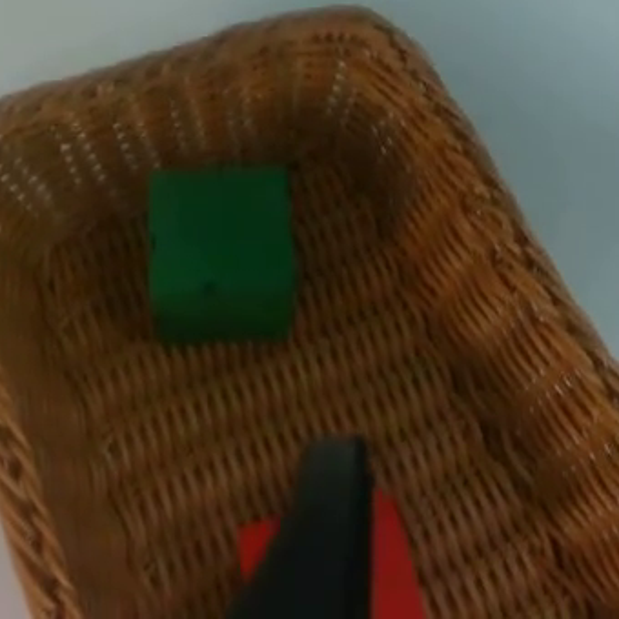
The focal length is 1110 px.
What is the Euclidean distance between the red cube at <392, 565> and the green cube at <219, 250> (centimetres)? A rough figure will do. It comes to 12 centimetres.
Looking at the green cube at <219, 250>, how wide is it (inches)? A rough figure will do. Just about 2 inches.
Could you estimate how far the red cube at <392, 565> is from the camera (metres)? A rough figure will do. The depth is 0.33 metres.
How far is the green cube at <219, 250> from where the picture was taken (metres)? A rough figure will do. Maybe 0.38 metres.
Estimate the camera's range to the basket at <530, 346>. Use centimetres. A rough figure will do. 38 centimetres from the camera.
